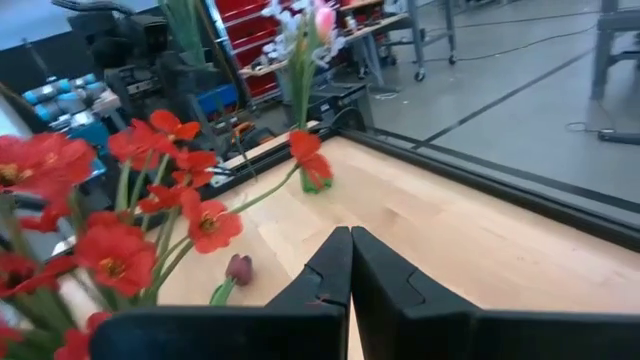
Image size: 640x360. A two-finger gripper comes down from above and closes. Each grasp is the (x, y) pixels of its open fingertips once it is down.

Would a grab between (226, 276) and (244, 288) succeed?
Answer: Yes

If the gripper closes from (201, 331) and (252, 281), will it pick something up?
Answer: No

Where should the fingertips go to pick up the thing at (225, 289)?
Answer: [[210, 304], [257, 260]]

